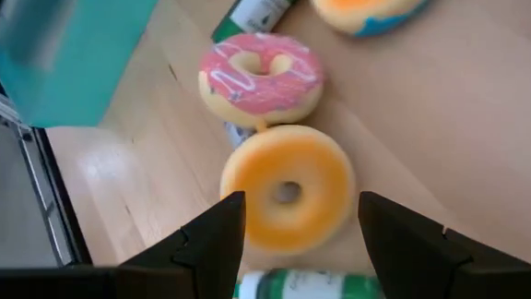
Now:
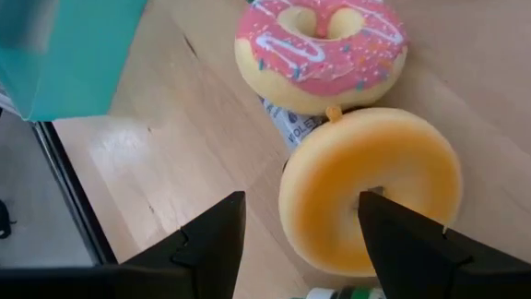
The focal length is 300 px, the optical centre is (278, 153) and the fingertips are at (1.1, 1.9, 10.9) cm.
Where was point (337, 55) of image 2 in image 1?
[265, 87]
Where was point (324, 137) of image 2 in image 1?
[251, 143]
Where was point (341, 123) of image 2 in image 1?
[265, 133]
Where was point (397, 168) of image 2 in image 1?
[304, 168]
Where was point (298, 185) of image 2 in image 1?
[231, 177]
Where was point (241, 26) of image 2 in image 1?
[202, 62]
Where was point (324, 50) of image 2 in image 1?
[255, 82]
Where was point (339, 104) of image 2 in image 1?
[265, 120]
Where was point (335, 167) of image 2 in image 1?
[257, 164]
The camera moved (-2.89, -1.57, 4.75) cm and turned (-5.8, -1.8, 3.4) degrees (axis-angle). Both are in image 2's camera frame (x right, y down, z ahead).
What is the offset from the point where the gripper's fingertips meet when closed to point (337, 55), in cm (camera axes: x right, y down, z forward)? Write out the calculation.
Same point in image 1: (265, 87)
Lens distortion: small
Corrected for the turn = (265, 87) rotated by (5.8, 1.8, -3.4) degrees = (269, 55)
Shift in x = 269 − 337 = -68 px
Pixels from centre = 269 − 278 = -9 px
Depth = (focal length × move right − pixels from centre × move ahead) ÷ shift = (300 × (-2.89) − (-9) × 4.75) ÷ (-68) = (-867 − (-42.75)) ÷ (-68) = -824.25 ÷ (-68) = 12.1 cm
Right of the camera = (x − centre x) × depth ÷ focal length = (337 − 278) × 12.1 ÷ 300 = 2.4 cm
Down from the camera = (y − centre y) × depth ÷ focal length = (55 − 153) × 12.1 ÷ 300 = -4.0 cm
Offset = (right, down, depth) − fingertips = (2.4, -4.0, 12.1) − (1.1, 1.9, 10.9) = (1.3, -5.9, 1.2) cm
Between the fingers? no
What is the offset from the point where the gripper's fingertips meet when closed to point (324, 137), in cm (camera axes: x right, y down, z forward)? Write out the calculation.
Same point in image 1: (251, 143)
Lens distortion: small
Corrected for the turn = (251, 143) rotated by (5.8, 1.8, -3.4) degrees = (259, 114)
Shift in x = 259 − 324 = -65 px
Pixels from centre = 259 − 278 = -19 px
Depth = (focal length × move right − pixels from centre × move ahead) ÷ shift = (300 × (-2.89) − (-19) × 4.75) ÷ (-65) = (-867 − (-90.25)) ÷ (-65) = -776.75 ÷ (-65) = 11.9 cm
Right of the camera = (x − centre x) × depth ÷ focal length = (324 − 278) × 11.9 ÷ 300 = 1.8 cm
Down from the camera = (y − centre y) × depth ÷ focal length = (137 − 153) × 11.9 ÷ 300 = -0.6 cm
Offset = (right, down, depth) − fingertips = (1.8, -0.6, 11.9) − (1.1, 1.9, 10.9) = (0.7, -2.5, 1.0) cm
Between the fingers? no
